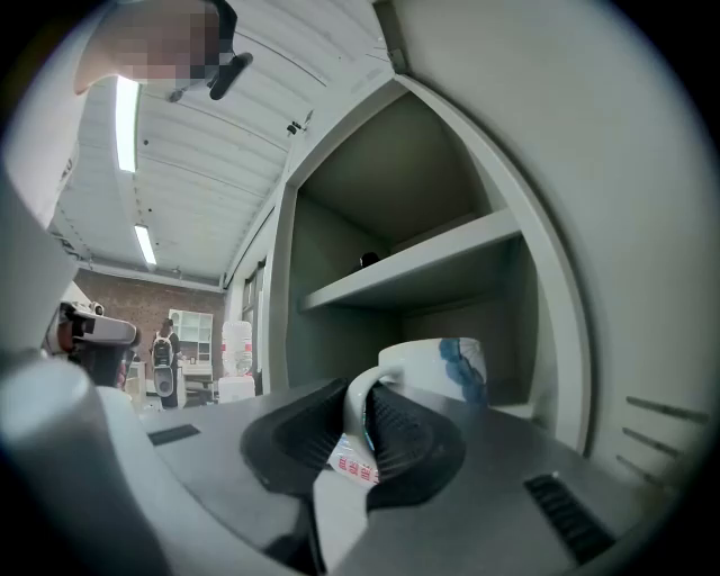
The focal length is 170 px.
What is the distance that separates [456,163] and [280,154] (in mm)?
1897

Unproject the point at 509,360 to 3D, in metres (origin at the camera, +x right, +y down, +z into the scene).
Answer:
(0.343, 0.161, 0.301)

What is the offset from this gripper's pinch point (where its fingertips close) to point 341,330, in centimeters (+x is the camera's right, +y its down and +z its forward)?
(-2.7, 2.0, 20.1)

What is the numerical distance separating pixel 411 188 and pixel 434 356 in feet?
1.140

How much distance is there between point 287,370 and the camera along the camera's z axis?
19.1 centimetres

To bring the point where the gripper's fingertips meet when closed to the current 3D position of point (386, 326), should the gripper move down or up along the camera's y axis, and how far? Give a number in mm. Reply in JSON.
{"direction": "down", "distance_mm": 39}

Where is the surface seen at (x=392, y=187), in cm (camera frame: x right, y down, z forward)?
(6.6, -21.3, 31.5)

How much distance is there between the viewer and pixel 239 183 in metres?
1.551

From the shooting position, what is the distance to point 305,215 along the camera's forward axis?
0.304 m

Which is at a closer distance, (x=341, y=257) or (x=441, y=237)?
(x=441, y=237)

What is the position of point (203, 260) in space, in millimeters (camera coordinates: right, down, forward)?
(-3177, -619, 2691)

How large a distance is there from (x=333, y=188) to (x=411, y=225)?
255 millimetres

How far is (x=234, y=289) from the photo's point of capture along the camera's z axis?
3072 millimetres

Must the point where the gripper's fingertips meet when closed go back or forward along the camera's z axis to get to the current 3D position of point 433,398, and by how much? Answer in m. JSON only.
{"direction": "back", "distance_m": 0.034}

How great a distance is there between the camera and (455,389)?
90mm

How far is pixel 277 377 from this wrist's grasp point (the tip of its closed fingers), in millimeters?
130

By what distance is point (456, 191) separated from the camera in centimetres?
33.3

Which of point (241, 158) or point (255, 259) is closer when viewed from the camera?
point (241, 158)

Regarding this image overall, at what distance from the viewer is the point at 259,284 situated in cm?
265.3

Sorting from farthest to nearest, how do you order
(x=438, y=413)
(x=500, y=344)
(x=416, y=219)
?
1. (x=416, y=219)
2. (x=500, y=344)
3. (x=438, y=413)

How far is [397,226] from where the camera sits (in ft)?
1.511

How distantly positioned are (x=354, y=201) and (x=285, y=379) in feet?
1.157

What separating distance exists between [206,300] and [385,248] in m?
4.499

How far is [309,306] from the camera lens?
0.771 feet

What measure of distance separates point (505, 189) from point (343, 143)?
0.760 feet

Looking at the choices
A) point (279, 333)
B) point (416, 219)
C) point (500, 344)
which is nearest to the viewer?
point (279, 333)

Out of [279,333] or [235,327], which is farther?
[235,327]
